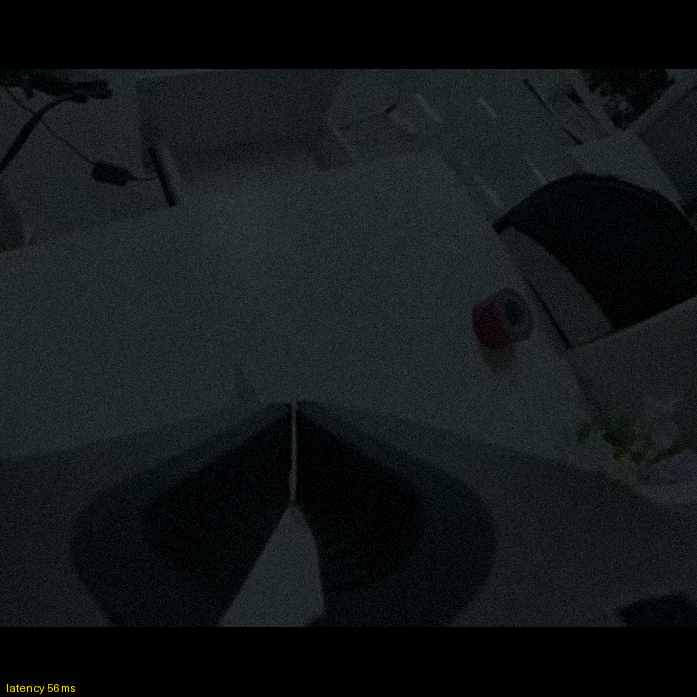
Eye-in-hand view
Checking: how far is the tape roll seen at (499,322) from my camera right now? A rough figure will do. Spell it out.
Thirty-nine centimetres.
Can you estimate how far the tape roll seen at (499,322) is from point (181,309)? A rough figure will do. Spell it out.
Thirty-three centimetres.
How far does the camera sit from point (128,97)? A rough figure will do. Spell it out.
Ninety-six centimetres.
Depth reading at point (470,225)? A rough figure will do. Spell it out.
Forty-seven centimetres.
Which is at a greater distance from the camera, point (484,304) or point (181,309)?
Point (484,304).
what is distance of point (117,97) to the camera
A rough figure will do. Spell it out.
Ninety-three centimetres.
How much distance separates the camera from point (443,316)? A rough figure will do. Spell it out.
Forty centimetres.
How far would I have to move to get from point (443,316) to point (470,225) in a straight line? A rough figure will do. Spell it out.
Sixteen centimetres.
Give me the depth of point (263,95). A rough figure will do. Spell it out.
Forty-six centimetres.
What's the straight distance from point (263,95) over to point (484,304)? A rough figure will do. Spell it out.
Forty-nine centimetres.
